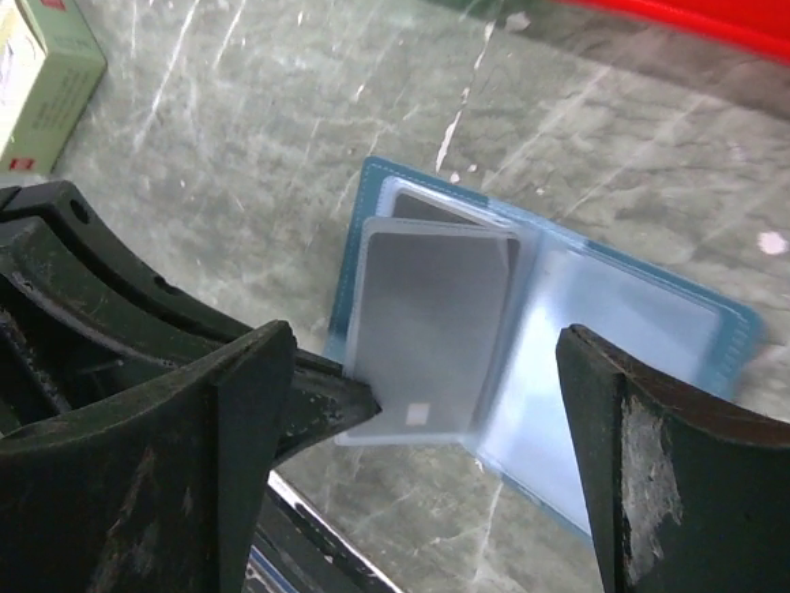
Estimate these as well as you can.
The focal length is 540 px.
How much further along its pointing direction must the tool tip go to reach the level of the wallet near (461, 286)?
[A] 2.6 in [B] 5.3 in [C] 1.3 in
[C]
